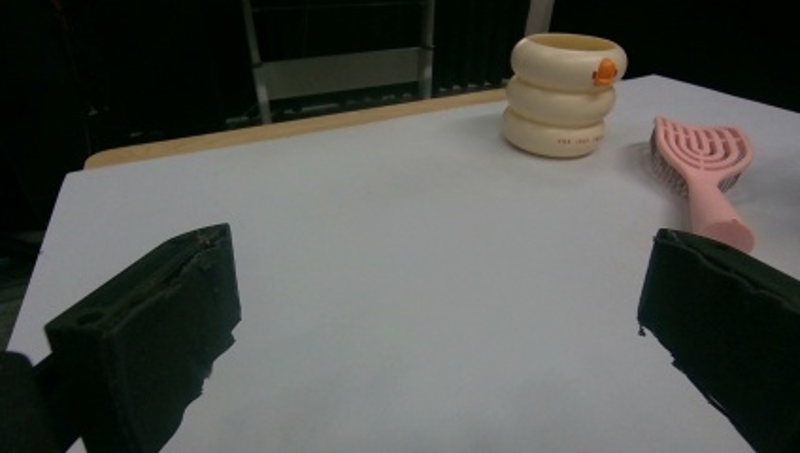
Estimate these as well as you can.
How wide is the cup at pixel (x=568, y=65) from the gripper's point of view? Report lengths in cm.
About 9.8 cm.
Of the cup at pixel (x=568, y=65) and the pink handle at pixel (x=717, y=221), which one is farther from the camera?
The cup.
